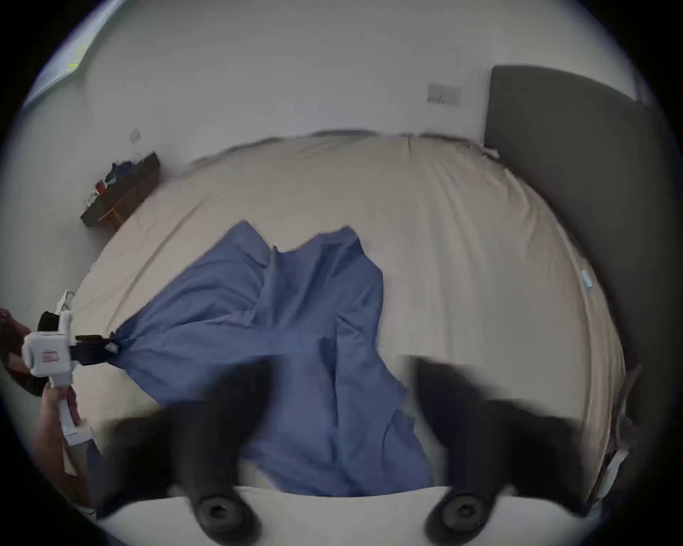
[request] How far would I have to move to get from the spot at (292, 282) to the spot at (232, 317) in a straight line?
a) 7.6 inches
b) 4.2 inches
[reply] b
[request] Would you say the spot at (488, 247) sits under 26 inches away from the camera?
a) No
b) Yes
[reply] b
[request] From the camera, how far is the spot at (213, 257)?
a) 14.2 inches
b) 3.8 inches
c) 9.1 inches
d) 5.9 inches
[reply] a
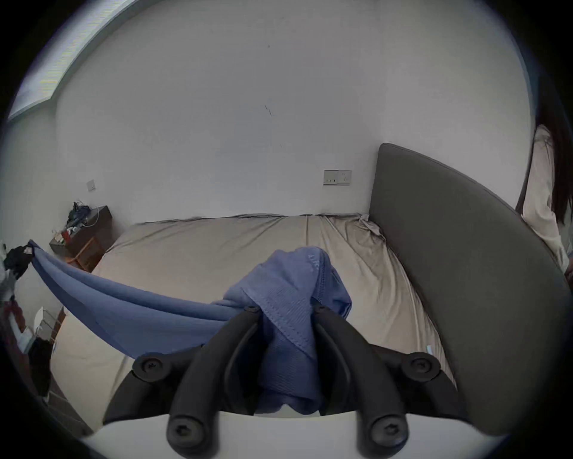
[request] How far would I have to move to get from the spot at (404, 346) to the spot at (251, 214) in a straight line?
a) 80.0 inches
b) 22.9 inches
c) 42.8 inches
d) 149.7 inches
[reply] c
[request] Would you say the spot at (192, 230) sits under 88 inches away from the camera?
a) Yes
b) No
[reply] a
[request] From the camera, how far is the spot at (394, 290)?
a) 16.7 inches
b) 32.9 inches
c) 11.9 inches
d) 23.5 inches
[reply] d
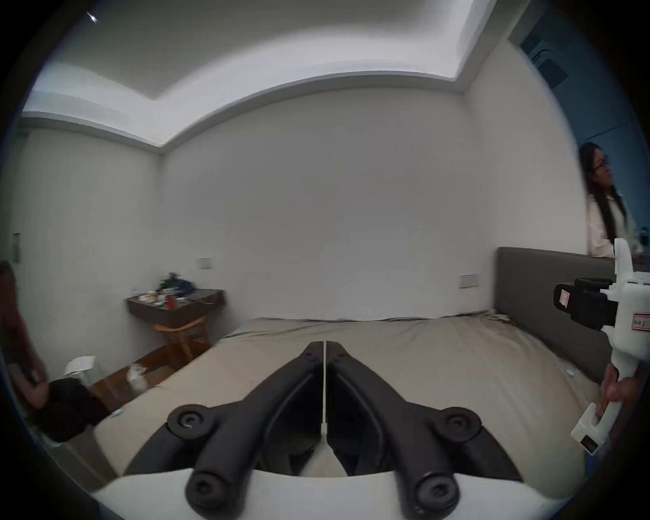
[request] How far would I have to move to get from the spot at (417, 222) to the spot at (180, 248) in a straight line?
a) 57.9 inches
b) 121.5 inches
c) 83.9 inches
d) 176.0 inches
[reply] c
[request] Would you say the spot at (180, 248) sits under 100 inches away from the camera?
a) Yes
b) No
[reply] a
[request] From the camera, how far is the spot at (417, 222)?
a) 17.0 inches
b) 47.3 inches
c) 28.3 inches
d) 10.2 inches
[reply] b
